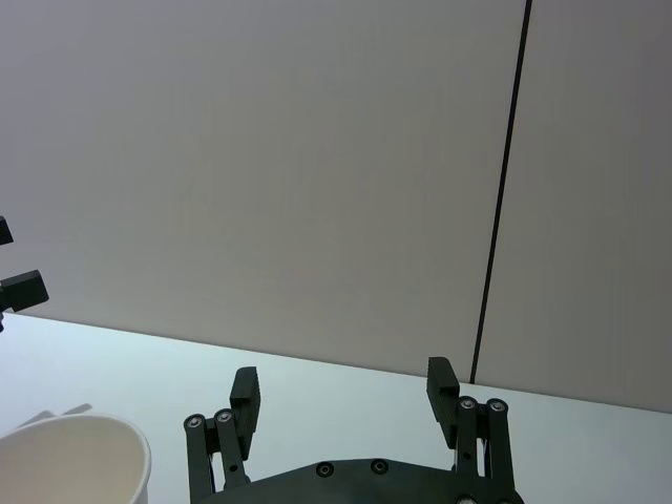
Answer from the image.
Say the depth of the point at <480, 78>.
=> 12.7 inches
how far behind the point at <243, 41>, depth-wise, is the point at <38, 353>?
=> 4.4 inches
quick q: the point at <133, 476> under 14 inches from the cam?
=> yes
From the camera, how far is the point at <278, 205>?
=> 16.1 inches
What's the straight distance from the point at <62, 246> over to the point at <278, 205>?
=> 11.6 inches
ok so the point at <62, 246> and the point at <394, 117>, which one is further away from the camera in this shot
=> the point at <62, 246>
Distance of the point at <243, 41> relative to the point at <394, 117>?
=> 5.9 inches
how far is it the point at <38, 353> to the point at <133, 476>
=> 14.5 inches
